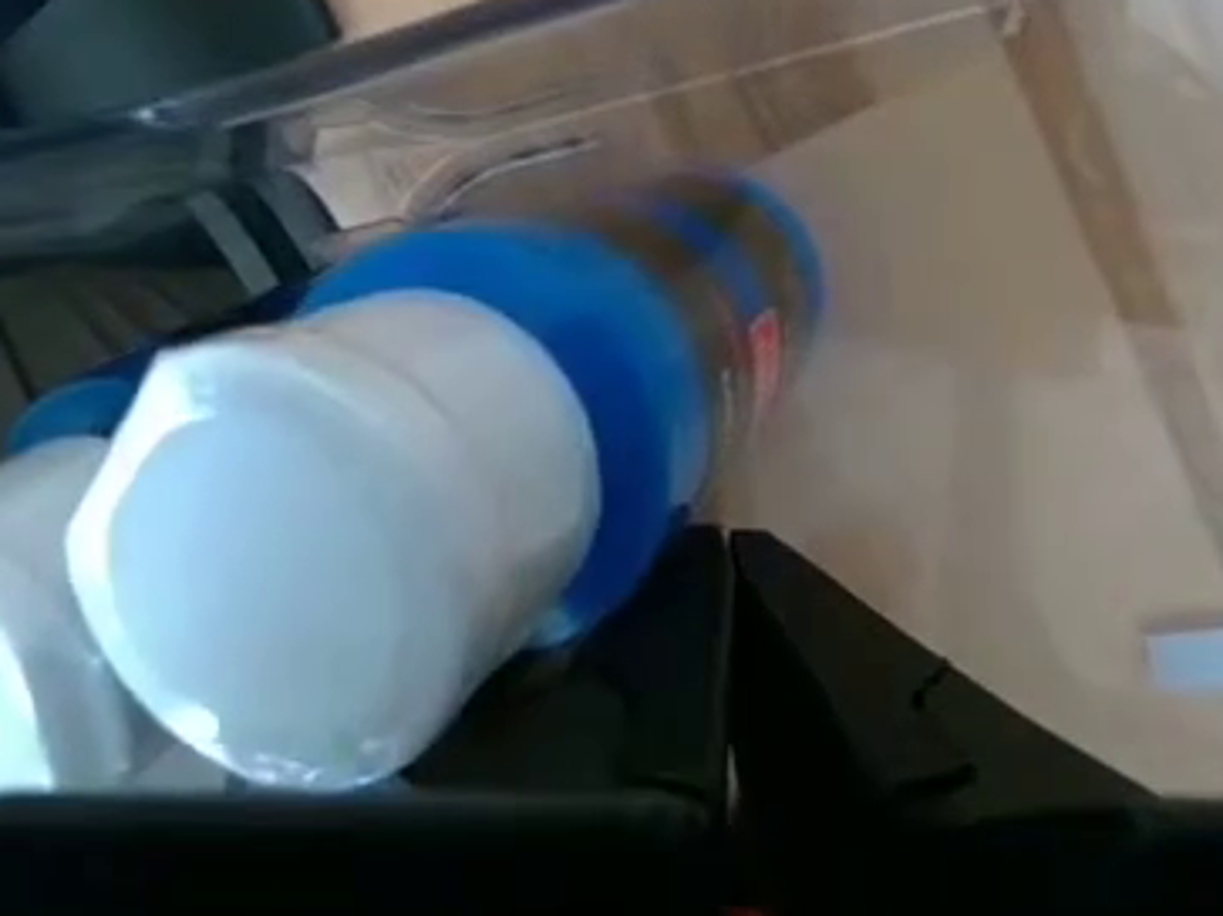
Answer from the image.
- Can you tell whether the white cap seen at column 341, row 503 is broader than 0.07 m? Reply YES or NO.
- NO
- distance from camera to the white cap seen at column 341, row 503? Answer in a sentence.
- Relative to the camera, the white cap seen at column 341, row 503 sits at a depth of 6.2 cm.
